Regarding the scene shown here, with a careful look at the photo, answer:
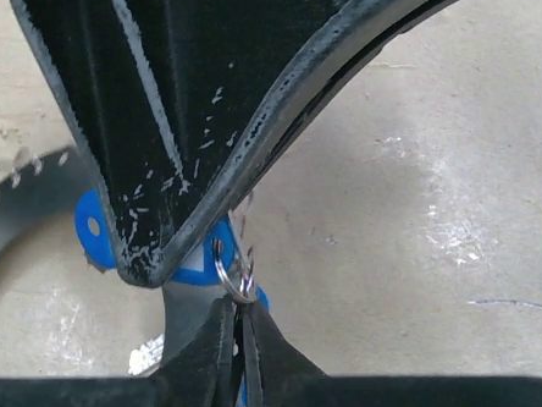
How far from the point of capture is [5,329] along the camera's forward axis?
0.20 meters

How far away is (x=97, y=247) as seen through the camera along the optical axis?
0.14 m

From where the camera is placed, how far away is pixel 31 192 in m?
0.21

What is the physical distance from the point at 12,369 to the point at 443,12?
0.763ft

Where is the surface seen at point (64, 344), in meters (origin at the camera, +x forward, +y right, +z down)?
(0.193, -0.077, 0.052)

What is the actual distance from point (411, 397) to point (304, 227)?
171mm

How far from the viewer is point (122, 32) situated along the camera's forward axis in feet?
0.33

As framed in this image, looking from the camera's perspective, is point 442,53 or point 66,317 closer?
point 66,317

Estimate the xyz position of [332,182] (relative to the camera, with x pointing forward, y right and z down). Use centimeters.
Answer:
(21.2, 2.4, -0.8)

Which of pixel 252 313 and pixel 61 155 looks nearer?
pixel 252 313

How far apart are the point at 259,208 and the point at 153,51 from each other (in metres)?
0.12

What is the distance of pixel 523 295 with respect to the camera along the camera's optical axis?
0.19 m

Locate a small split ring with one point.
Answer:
[237, 274]

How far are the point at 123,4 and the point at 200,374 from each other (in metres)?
0.06

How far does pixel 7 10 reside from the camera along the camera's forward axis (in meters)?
0.26

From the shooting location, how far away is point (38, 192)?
20.7cm

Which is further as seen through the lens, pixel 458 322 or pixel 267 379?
pixel 458 322

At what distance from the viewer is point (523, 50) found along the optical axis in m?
0.23
